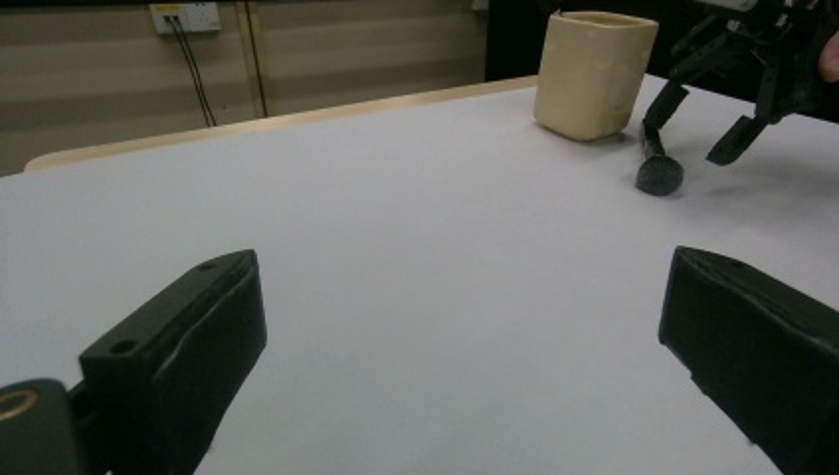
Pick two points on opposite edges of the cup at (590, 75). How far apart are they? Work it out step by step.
True size ≈ 9.6 cm
Edges: (541, 66), (640, 85)
Size in the image = √((640 - 541)² + (85 - 66)²) = 101 px
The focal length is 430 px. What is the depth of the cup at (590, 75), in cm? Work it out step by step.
Depth = focal length · true size / size in the image = 430 · 9.6 / 101 = 40.9 cm
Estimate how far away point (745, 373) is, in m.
0.072
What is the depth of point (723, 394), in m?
0.077
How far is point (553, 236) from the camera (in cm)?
29.3
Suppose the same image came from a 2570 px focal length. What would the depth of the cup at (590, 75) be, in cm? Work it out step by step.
Depth = focal length · true size / size in the image = 2570 · 9.6 / 101 = 244.3 cm
